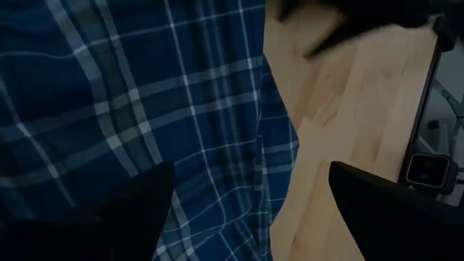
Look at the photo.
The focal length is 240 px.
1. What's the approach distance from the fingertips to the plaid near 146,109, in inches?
2.8 inches
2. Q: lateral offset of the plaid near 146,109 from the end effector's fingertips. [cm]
7.5 centimetres to the left
